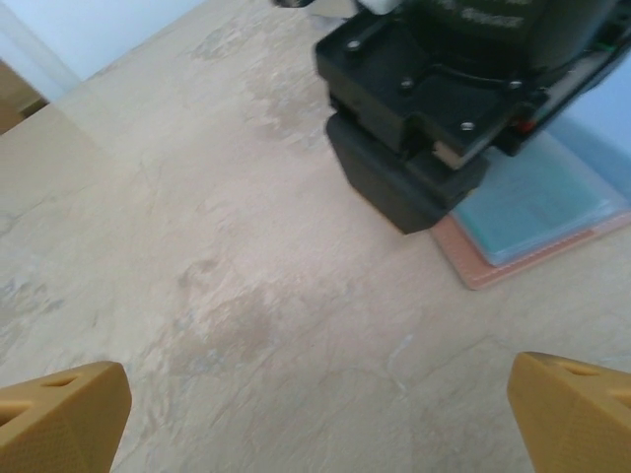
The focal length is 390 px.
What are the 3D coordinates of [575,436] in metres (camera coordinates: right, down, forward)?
(0.050, 0.038, 0.072)

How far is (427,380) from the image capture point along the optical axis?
165 millimetres

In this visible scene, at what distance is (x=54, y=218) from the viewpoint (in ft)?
1.206

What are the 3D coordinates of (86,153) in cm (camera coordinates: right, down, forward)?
(-24.8, -8.9, 41.9)

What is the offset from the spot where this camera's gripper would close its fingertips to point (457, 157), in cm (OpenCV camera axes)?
(4.1, -5.6, 1.6)

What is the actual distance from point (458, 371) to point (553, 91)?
11.3 centimetres

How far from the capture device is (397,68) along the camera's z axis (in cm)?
11.7

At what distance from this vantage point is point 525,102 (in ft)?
0.353

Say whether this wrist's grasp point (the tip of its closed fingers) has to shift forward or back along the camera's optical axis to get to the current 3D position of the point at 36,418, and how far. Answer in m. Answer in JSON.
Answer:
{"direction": "back", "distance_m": 0.028}

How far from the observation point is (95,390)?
8.2cm

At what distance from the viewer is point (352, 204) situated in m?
0.234

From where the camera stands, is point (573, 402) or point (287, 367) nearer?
point (573, 402)

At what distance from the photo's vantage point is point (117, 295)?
272mm

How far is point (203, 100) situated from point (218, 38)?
0.385 feet

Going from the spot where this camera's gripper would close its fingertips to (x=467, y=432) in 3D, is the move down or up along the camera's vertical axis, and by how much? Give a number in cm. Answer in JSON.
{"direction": "down", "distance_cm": 4.3}

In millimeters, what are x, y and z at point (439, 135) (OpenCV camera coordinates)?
(37, -28, 110)

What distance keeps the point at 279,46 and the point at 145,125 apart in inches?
6.30

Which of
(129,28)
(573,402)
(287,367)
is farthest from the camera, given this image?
(129,28)

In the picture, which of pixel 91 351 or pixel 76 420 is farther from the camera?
pixel 91 351

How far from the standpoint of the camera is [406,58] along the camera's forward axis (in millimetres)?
118

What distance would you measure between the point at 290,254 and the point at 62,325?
0.601 ft

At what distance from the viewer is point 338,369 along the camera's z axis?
7.19 inches

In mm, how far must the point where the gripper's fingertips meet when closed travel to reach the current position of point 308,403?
97

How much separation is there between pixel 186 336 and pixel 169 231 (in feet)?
0.306

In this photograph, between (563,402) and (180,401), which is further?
(180,401)

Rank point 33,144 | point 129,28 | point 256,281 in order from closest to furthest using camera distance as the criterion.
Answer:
point 256,281 → point 33,144 → point 129,28

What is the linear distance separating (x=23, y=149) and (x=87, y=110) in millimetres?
106
